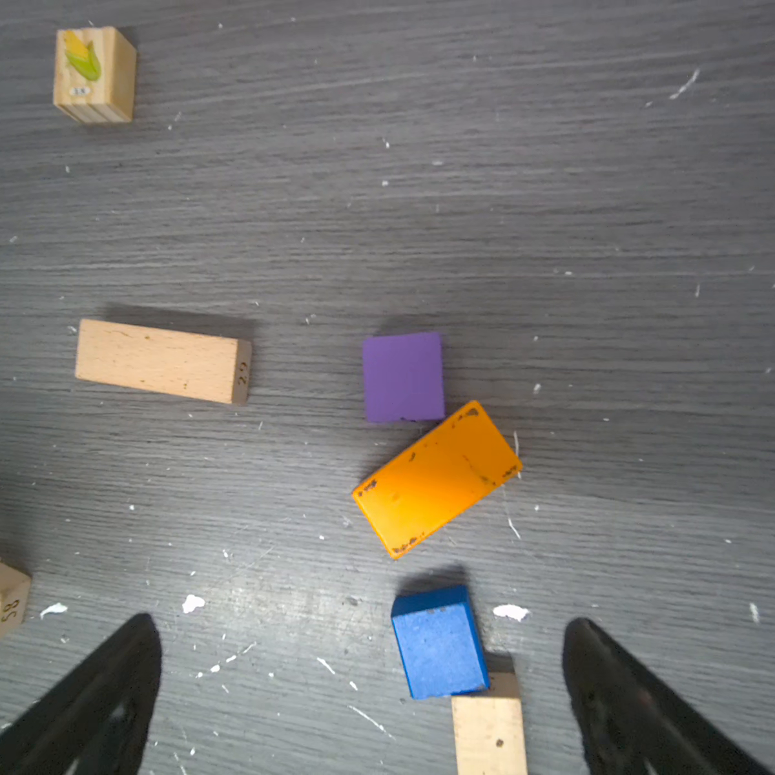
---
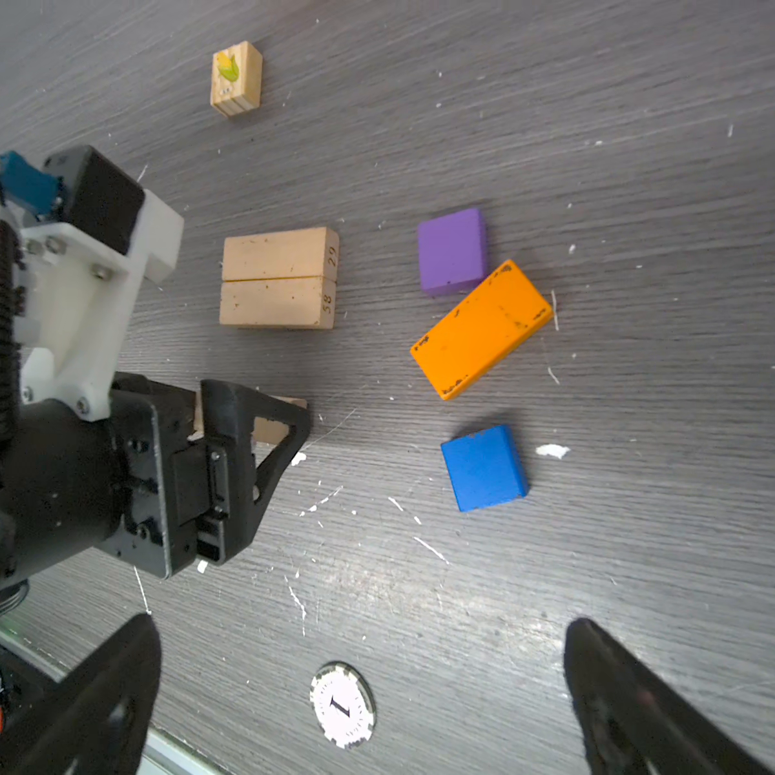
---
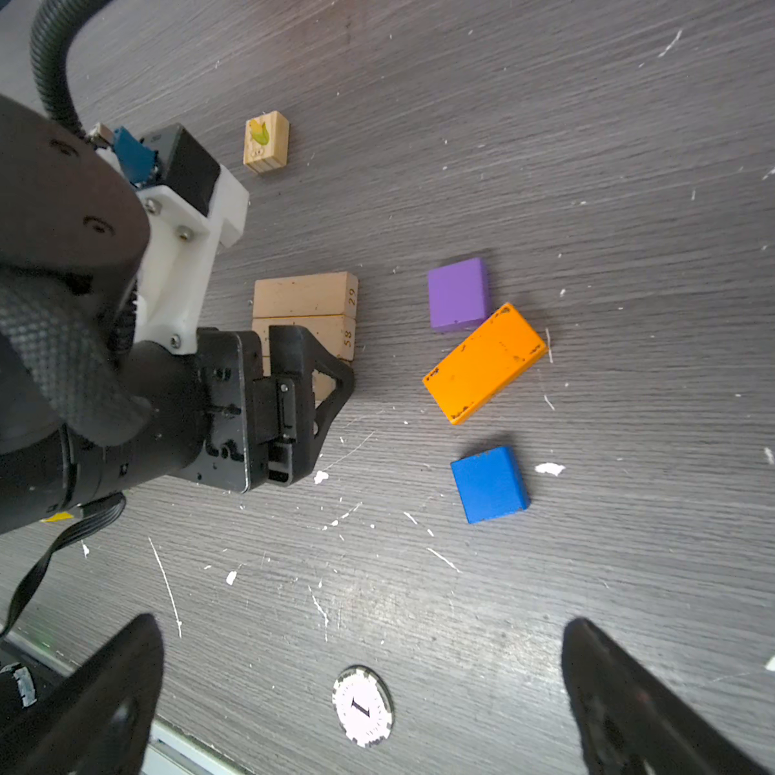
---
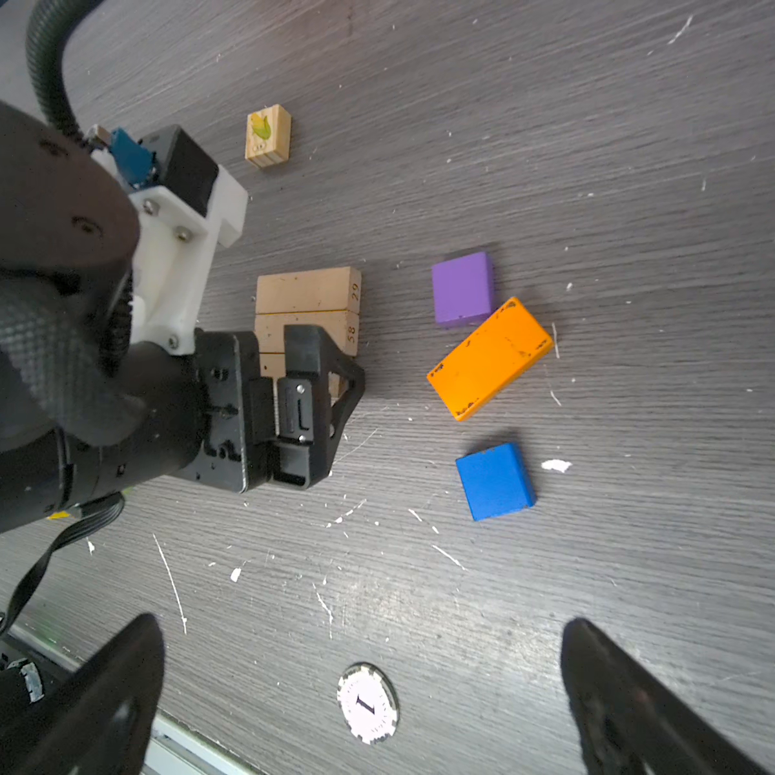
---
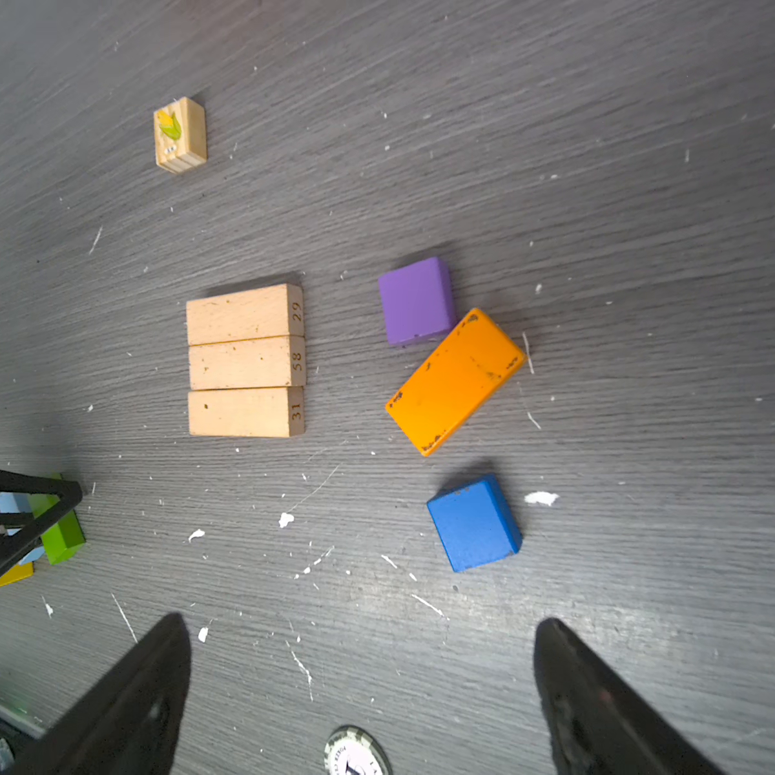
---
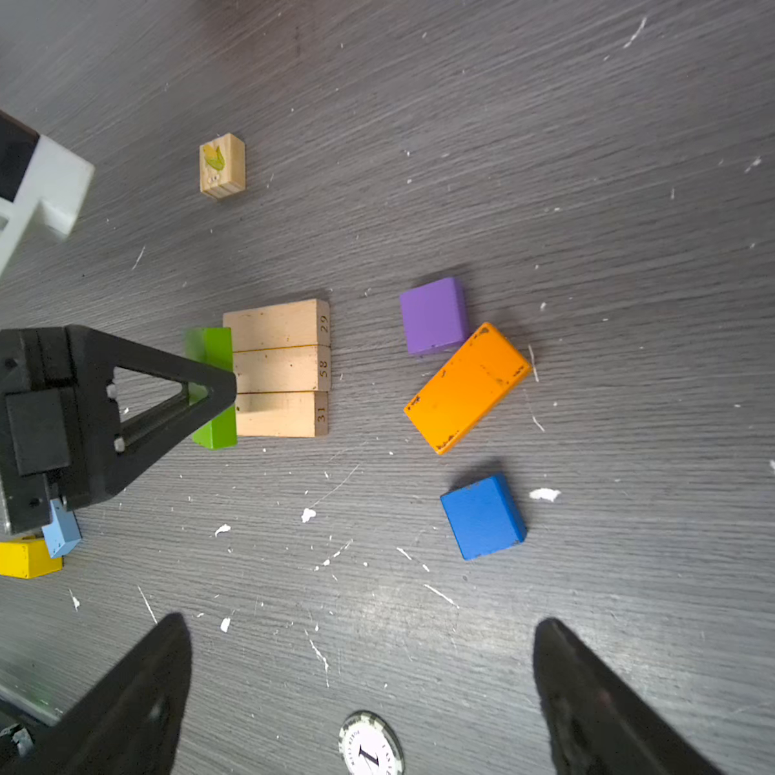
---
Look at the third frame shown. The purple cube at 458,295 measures 3.1cm across.
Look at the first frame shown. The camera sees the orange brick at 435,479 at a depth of 16.0cm.
